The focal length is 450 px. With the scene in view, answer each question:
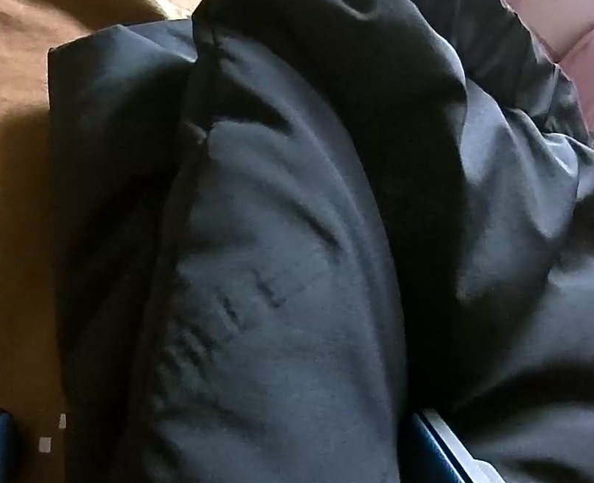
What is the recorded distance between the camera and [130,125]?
0.346ft

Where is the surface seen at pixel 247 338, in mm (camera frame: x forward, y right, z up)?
(76, -9, -17)

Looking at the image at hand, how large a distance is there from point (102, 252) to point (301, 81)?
6.5 cm

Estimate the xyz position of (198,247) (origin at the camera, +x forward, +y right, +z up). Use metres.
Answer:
(0.080, -0.018, -0.001)

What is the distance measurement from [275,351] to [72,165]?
0.230ft

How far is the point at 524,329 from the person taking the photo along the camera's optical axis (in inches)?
4.69

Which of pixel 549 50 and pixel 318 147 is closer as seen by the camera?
pixel 318 147

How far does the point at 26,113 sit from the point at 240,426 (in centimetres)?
13.6

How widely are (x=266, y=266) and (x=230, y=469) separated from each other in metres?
0.037

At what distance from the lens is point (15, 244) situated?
0.116 m

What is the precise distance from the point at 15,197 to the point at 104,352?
7.1 cm

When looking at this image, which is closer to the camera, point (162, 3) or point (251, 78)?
point (251, 78)

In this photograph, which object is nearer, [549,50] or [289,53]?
[289,53]

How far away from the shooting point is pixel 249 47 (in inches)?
4.08

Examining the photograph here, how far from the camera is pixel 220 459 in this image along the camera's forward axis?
0.219 feet

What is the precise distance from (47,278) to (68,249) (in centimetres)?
2.9

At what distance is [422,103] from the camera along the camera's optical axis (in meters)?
0.113

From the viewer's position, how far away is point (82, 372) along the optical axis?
8.8 centimetres

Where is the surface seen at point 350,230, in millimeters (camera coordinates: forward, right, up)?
(96, 12, 2)

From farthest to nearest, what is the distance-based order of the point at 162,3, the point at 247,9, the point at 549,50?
the point at 549,50
the point at 162,3
the point at 247,9

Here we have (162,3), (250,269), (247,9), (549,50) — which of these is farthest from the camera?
(549,50)

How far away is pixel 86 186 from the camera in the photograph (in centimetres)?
9.9

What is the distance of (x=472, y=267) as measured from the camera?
11.3cm
